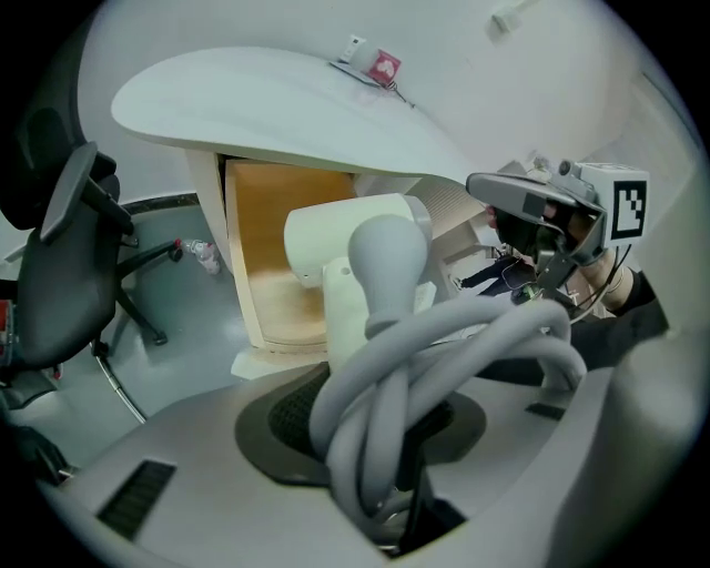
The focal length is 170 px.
Of the open wooden drawer at (263, 245) and the point at (348, 328), which has the smaller depth? Answer: The point at (348, 328)
How far back from the lens is the point at (270, 165)? Answer: 8.9 in
Determine the distance from the point at (348, 328) to the open wooden drawer at (263, 245). Answer: 10.2 in
